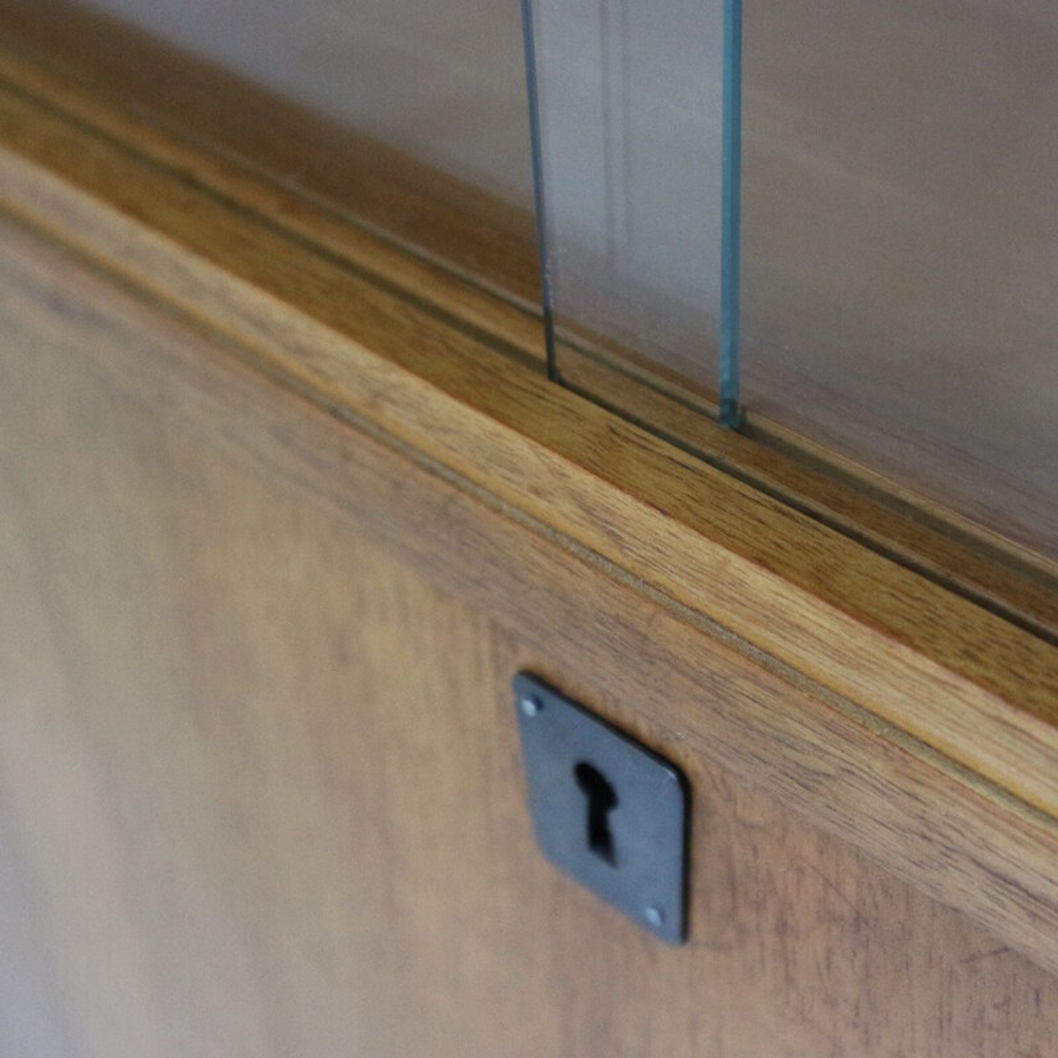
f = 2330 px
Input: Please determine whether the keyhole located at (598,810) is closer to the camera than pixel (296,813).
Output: yes
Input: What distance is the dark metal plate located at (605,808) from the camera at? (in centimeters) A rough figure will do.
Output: roughly 33 cm
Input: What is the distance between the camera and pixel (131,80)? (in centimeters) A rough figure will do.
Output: roughly 37 cm
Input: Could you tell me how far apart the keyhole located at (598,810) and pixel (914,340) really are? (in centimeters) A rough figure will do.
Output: roughly 8 cm
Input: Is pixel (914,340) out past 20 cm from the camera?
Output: yes
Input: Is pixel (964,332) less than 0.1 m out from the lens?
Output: no
